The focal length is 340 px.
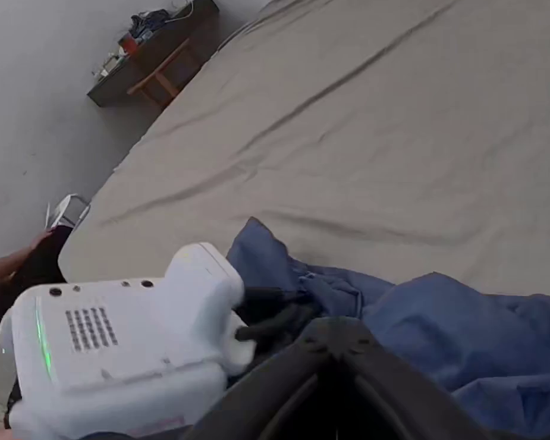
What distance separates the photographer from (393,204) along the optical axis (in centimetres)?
36.1

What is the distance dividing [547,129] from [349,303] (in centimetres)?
28.9

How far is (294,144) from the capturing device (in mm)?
547

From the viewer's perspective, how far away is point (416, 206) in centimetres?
34.1

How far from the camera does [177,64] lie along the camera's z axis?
1.589 meters

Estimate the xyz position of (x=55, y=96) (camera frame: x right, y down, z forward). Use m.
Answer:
(-1.505, -0.758, 1.882)

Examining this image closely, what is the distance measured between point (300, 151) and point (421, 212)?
0.245 metres

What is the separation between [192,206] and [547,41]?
663 mm

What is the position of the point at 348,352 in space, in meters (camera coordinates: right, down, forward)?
(0.019, 0.037, 0.088)

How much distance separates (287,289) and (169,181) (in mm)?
551

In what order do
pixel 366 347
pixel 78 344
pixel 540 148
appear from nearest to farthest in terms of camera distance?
pixel 366 347 < pixel 78 344 < pixel 540 148

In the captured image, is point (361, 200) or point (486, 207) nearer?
point (486, 207)

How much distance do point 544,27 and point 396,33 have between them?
0.986 ft

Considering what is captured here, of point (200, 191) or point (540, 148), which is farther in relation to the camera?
point (200, 191)

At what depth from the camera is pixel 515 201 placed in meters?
0.269

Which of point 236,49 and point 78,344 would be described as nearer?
point 78,344

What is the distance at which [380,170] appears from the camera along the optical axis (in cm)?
40.2

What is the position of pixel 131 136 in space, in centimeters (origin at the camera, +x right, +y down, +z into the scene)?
(-106.3, -57.6, 230.8)

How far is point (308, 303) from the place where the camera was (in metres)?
0.290

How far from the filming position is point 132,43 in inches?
55.65

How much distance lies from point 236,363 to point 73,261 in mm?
918

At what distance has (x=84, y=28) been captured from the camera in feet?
6.212

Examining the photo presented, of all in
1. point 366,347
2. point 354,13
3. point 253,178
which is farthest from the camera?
point 354,13
